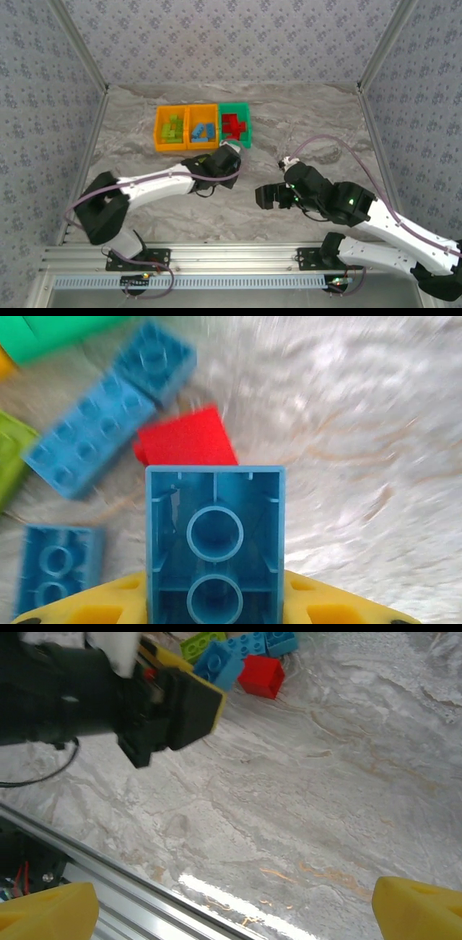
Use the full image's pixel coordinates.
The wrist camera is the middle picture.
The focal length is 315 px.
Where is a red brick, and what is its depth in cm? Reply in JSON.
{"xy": [186, 438], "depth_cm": 14.5}
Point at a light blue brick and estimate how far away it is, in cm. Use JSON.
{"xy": [215, 526], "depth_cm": 8.2}
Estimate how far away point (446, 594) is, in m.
0.17
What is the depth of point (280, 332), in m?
0.19
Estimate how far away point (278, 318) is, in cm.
18.9
